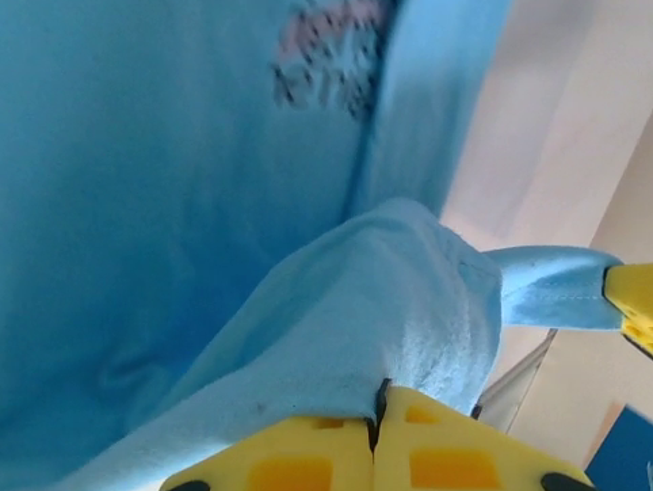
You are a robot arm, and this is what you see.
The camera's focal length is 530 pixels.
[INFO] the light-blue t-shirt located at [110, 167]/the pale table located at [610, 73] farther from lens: pale table
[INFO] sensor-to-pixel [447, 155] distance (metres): 0.296
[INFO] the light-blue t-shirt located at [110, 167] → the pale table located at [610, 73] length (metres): 0.406
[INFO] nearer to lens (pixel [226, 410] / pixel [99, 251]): pixel [226, 410]
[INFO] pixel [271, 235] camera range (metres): 0.229
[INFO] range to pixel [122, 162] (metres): 0.166
